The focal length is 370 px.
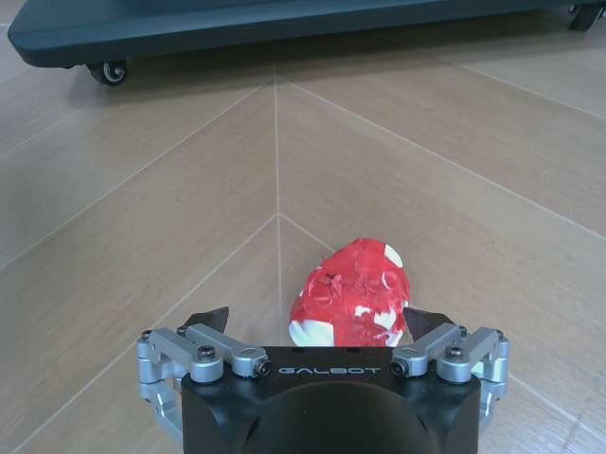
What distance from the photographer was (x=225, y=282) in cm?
28.4

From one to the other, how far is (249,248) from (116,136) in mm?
211

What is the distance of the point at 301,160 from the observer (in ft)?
1.151

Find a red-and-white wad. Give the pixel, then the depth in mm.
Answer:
[350,302], 223 mm

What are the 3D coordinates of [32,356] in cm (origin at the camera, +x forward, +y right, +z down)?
(26.0, -18.9, 9.0)

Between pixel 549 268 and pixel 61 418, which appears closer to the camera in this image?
pixel 61 418

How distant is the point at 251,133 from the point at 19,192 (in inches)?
9.08

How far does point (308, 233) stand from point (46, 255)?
22.1cm

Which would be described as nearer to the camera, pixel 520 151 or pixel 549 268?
pixel 549 268

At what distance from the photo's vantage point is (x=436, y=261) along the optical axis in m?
0.280

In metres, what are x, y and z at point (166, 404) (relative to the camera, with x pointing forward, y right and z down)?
(0.151, -0.055, 0.072)

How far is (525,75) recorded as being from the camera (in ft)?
1.307

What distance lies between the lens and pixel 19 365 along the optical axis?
0.843 feet

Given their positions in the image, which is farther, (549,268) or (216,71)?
(216,71)

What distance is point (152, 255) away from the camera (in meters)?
0.301

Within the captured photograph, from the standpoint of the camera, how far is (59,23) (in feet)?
1.168

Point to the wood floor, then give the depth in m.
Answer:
[142,189], 0.343 m

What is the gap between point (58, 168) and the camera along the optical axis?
368 mm

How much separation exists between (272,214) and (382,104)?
177mm
